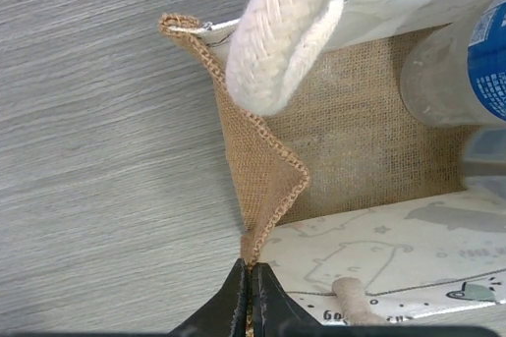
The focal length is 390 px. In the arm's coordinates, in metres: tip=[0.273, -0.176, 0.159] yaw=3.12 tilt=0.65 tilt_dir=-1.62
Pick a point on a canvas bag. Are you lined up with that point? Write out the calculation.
Canvas bag: at (344, 149)
Where the gripper would land if lowered vertically: (250, 202)
Error right in the image ~ 0.066 m
Error up in the image ~ 0.038 m
Image right, in the arm's axes = (cos(yaw), sin(yaw)) = (cos(3.12), sin(3.12)) = (-1.000, 0.022)
Image up, in the arm's axes = (-sin(yaw), cos(yaw)) = (-0.022, -1.000)
Move = error right * image right + error up * image up = 0.066 * (-1.000, 0.022) + 0.038 * (-0.022, -1.000) = (-0.067, -0.037) m
New position = tip + move = (0.273, -0.176) + (-0.067, -0.037) = (0.206, -0.213) m
Distance to move = sqrt((-0.067)**2 + (-0.037)**2) = 0.077 m
Lined up (within 0.02 m)? 0.077 >= 0.02, so no
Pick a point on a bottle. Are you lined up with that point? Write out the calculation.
Bottle: at (497, 67)
Where the gripper would land if lowered vertically: (250, 202)
Error right in the image ~ 0.101 m
Error up in the image ~ 0.077 m
Image right, in the arm's axes = (cos(yaw), sin(yaw)) = (cos(3.12), sin(3.12)) = (-1.000, 0.022)
Image up, in the arm's axes = (-sin(yaw), cos(yaw)) = (-0.022, -1.000)
Move = error right * image right + error up * image up = 0.101 * (-1.000, 0.022) + 0.077 * (-0.022, -1.000) = (-0.103, -0.075) m
New position = tip + move = (0.273, -0.176) + (-0.103, -0.075) = (0.170, -0.251) m
Distance to move = sqrt((-0.103)**2 + (-0.075)**2) = 0.127 m
Lined up (within 0.02 m)? 0.127 >= 0.02, so no
